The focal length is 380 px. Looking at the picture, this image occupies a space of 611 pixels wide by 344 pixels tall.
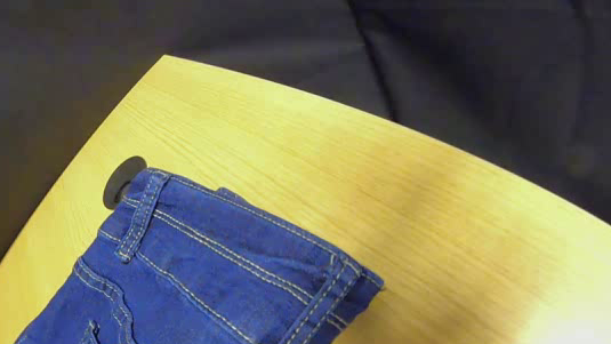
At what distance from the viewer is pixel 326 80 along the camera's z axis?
53.6cm

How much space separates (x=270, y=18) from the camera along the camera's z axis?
1.557ft

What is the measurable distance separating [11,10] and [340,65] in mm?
448

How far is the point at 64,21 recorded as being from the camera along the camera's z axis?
32.7cm

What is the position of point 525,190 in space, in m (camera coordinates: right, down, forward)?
(0.094, 0.005, 0.134)

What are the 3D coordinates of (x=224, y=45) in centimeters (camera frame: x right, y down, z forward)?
(-10.2, -20.2, 47.3)

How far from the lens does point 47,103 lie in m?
0.356

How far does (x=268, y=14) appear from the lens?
1.547 feet

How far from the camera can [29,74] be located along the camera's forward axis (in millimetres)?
321

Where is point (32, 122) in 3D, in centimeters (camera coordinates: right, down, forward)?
(-32.3, -7.9, 35.0)

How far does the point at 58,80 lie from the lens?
35.6 centimetres

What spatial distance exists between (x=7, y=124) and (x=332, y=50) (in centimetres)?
45.7

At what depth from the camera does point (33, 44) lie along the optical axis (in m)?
0.309

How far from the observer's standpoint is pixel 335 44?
1.707 feet
